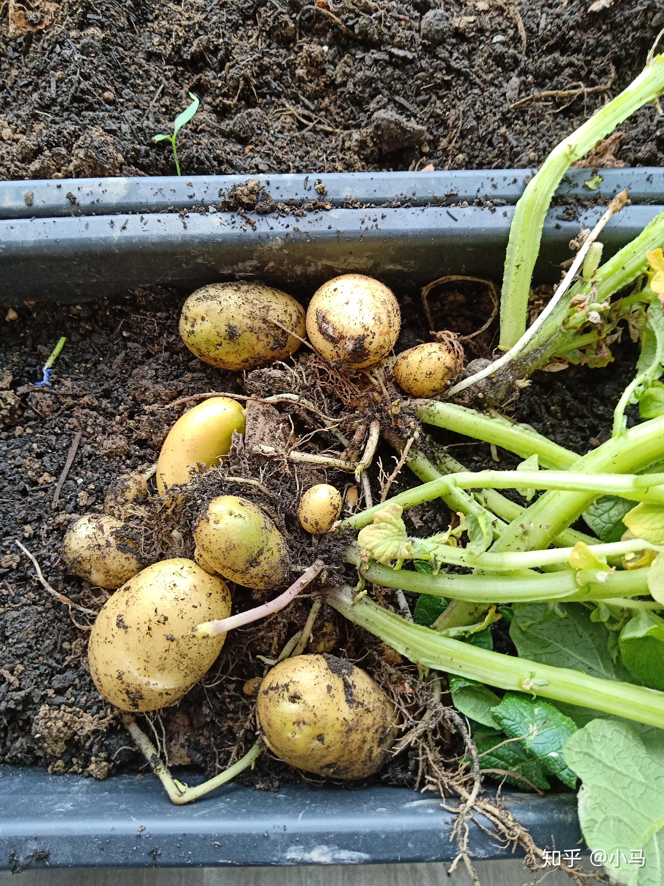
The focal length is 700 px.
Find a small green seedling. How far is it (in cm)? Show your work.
Pixel: (179, 127)
Edge pixels: (178, 175), (193, 94)
Apparent size = √((193 − 178)² + (175 − 94)²) = 82 px
Physical size ≈ 4.8 cm
Distance = focal length × physical size ÷ apparent size = 700 × 4.8 ÷ 82 = 41.0 cm
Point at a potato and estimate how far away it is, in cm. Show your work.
Pixel: (157, 635)
Edge pixels: (111, 703), (201, 570)
Apparent size = √((201 − 111)² + (703 − 570)²) = 161 px
Physical size ≈ 8.0 cm
Distance = focal length × physical size ÷ apparent size = 700 × 8.0 ÷ 161 = 34.8 cm
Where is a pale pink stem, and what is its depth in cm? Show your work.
Pixel: (258, 609)
Edge pixels: (198, 638), (322, 567)
Apparent size = √((322 − 198)² + (638 − 567)²) = 143 px
Physical size ≈ 6.9 cm
Distance = focal length × physical size ÷ apparent size = 700 × 6.9 ÷ 143 = 33.8 cm
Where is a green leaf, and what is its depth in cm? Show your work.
Pixel: (566, 641)
Edge pixels: (513, 620), (633, 680)
Apparent size = √((633 − 513)² + (680 − 620)²) = 134 px
Physical size ≈ 7.2 cm
Distance = focal length × physical size ÷ apparent size = 700 × 7.2 ÷ 134 = 37.6 cm
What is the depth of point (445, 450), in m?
0.415
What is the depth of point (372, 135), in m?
0.424
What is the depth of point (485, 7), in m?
0.432
